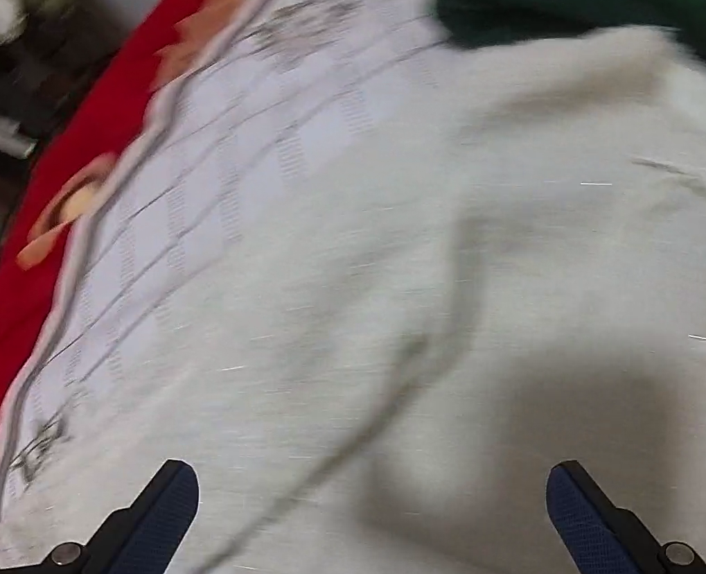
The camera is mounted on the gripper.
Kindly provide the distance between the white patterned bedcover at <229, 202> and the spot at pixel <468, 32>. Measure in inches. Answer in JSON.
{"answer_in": 8.7}

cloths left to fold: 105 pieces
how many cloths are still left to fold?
there are 105 pieces left to fold.

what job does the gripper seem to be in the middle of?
it looks like it's handling or straightening out cloths laid over a bed or similar surface.

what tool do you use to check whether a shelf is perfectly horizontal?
a spirit level

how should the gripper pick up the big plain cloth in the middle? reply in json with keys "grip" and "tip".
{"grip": "pinch a raised fold gently between both fingers", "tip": "lift slowly so it doesn't drag the fabric underneath"}

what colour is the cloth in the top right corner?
it's dark green.

